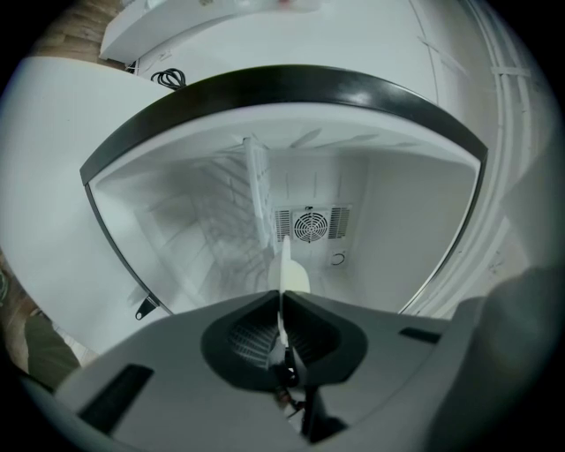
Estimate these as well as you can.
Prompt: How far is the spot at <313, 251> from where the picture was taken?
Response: Around 36.0 cm.

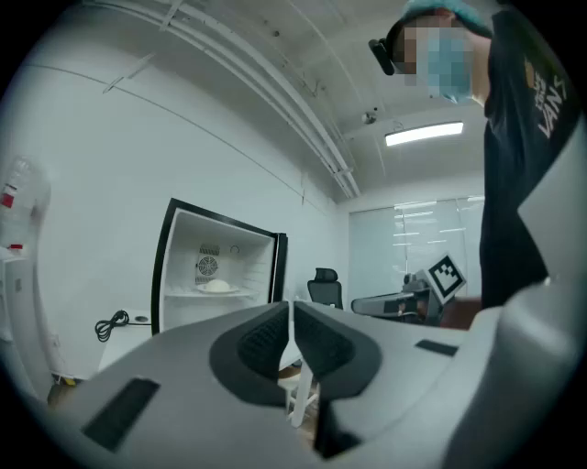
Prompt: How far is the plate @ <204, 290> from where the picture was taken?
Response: Around 38.0 cm.

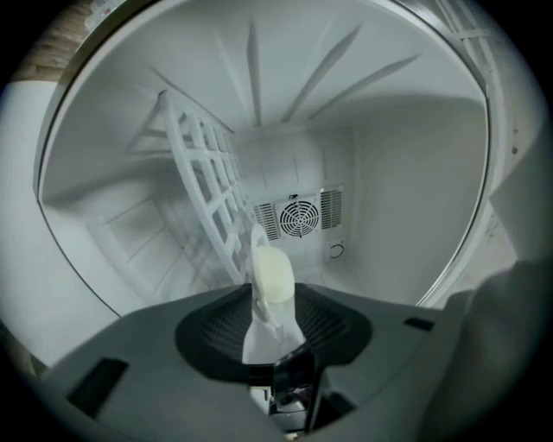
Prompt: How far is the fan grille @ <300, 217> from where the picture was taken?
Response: Around 25.6 cm.

